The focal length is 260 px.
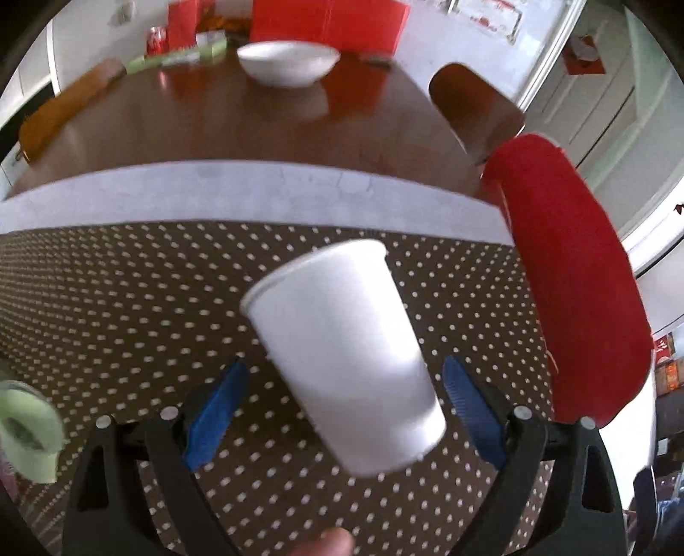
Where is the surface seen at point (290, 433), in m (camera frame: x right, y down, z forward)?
(-0.029, 0.079, 0.125)

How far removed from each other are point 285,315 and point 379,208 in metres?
0.149

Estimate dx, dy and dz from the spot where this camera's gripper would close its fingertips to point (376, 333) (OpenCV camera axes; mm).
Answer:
(12, -18, -36)

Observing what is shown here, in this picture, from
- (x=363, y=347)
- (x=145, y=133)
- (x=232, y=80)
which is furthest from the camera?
(x=232, y=80)

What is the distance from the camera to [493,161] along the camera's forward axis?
0.396 metres

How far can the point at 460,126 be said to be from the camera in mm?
518

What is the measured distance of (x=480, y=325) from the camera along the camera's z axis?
0.182 m

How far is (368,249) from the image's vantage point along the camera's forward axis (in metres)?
0.104

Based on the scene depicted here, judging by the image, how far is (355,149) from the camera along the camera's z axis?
25.3cm

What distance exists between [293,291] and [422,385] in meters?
0.062

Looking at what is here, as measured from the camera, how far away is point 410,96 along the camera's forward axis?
0.398 meters

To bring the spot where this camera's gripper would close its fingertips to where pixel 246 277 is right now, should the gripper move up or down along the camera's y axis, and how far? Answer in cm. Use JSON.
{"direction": "up", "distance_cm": 4.0}

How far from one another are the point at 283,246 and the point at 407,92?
456mm

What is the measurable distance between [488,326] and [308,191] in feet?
0.601

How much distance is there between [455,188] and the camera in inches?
10.24

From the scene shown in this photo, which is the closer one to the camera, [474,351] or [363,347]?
[363,347]

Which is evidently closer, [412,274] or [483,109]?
[412,274]

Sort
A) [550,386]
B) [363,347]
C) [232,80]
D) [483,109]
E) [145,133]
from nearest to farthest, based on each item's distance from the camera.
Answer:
[363,347] < [550,386] < [145,133] < [232,80] < [483,109]

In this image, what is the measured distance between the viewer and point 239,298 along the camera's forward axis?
15.4 centimetres

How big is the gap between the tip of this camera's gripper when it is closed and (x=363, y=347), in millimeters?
41

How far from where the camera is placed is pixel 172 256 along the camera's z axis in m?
0.156

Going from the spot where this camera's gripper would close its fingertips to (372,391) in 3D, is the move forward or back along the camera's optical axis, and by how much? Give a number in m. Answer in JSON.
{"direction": "back", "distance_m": 0.040}

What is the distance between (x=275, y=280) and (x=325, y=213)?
4.65 inches

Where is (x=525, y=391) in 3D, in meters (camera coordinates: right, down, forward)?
(0.145, 0.085, 0.162)

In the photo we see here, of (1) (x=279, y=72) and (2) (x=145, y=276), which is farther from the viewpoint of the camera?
(1) (x=279, y=72)

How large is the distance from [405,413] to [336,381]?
29 millimetres

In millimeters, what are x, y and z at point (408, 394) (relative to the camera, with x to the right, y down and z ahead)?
(24, 41, 92)
